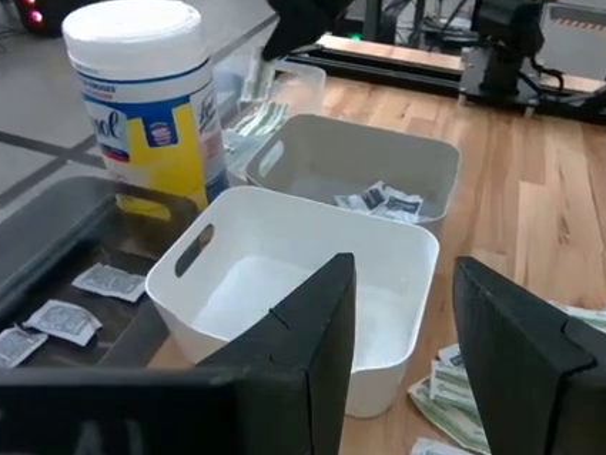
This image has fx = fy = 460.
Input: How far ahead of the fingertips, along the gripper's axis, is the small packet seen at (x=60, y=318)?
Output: 8.7 in.
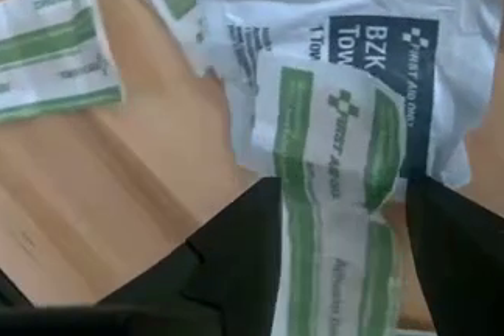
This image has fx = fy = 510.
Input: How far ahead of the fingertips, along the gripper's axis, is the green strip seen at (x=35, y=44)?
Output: 0.8 in.
